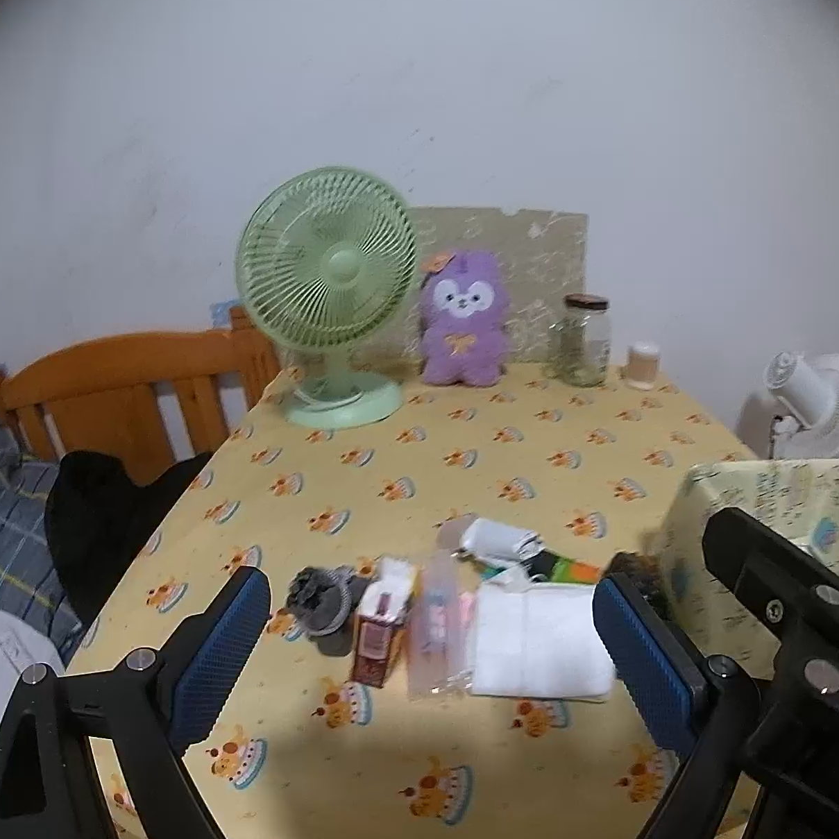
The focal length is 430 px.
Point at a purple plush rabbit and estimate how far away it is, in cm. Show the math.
Pixel: (464, 300)
Opposite edges: (423, 318), (504, 318)
Size in pixels = 504 − 423 = 81 px
Physical size ≈ 12.5 cm
Distance from the camera = focal length × physical size / size in pixels = 430 × 12.5 / 81 = 66.4 cm
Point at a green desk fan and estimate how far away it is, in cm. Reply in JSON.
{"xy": [325, 260], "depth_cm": 40.6}
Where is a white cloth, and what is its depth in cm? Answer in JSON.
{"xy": [537, 645], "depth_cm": 22.4}
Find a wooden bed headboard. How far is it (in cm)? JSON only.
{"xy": [98, 395], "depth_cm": 74.2}
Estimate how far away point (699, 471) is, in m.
0.250
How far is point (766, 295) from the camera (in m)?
0.654
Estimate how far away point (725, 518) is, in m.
0.091
